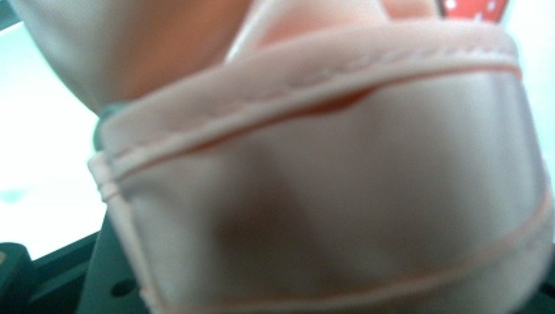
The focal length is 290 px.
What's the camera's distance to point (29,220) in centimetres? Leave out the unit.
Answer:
29.2
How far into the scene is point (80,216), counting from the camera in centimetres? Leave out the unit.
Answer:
29.2
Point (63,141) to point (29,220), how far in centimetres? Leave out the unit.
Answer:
8.8
